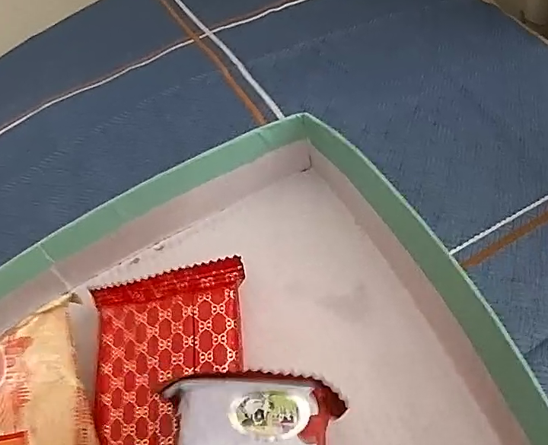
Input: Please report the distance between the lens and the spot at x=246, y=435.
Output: Somewhere near 110 mm.
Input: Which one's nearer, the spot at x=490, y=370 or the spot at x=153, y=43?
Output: The spot at x=490, y=370, by the look of it.
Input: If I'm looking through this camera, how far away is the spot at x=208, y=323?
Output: Maybe 157 mm.
